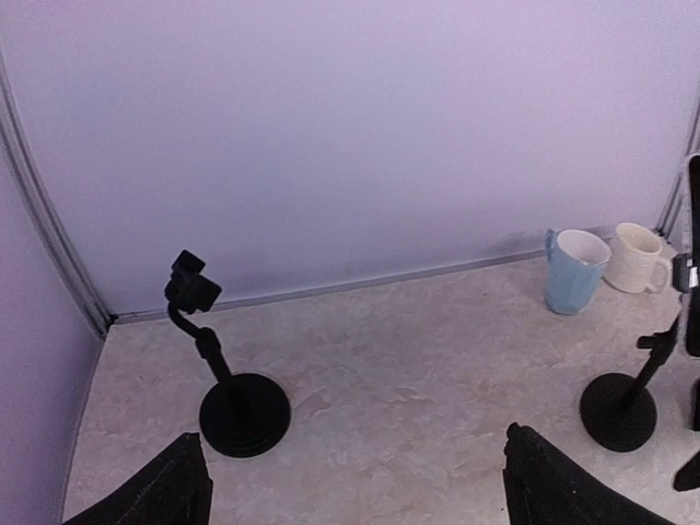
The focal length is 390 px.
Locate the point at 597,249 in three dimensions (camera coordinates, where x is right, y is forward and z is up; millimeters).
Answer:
(356, 481, 19)

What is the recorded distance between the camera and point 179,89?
40.8 cm

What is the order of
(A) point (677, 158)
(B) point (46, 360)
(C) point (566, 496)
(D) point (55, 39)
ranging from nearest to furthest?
(C) point (566, 496) → (D) point (55, 39) → (B) point (46, 360) → (A) point (677, 158)

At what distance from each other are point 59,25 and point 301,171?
387 millimetres

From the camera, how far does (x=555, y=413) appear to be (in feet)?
1.310

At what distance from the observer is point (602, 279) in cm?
57.7

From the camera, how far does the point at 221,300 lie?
24.24 inches

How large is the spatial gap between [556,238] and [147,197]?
0.585 metres

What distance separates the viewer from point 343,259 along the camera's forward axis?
609mm

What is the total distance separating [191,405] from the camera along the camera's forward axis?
0.442m

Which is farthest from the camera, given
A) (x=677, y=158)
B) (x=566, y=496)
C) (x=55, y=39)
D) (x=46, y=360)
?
(x=677, y=158)

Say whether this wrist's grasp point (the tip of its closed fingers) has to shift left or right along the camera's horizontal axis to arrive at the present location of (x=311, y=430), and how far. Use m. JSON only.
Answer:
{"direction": "left", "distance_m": 0.047}

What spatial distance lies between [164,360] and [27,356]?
0.674 ft

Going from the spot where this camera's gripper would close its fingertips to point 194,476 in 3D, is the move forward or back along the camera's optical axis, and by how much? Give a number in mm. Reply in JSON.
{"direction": "back", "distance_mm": 17}

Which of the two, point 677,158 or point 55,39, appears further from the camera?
point 677,158

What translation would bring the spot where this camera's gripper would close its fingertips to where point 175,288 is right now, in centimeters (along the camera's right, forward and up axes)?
(-14.5, 20.1, 3.0)

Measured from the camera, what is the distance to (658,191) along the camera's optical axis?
2.128 feet

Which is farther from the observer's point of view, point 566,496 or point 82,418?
point 82,418

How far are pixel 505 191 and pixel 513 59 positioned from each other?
8.44 inches

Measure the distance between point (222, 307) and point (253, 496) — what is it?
317mm

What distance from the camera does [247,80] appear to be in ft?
1.381

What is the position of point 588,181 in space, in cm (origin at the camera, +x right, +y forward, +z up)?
(43.1, 60.0, 14.9)

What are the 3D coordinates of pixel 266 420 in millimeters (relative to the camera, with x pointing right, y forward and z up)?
(-97, 412, -180)

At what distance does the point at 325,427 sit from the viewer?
0.418 meters

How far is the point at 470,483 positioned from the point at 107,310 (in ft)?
2.062

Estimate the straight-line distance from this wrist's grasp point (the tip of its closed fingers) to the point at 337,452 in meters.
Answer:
0.337
